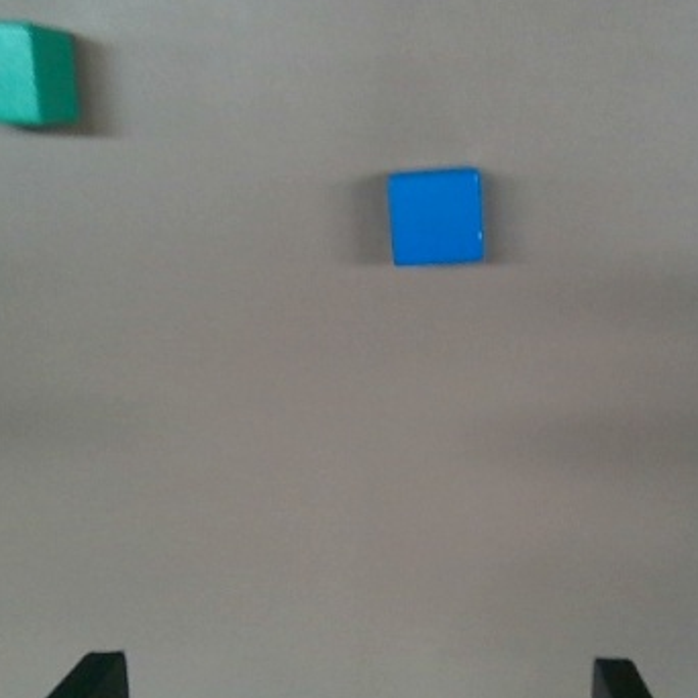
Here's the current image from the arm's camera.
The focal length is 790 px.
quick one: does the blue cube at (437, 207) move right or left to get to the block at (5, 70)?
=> left
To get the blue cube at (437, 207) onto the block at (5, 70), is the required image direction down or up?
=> up
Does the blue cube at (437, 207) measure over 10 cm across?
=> no
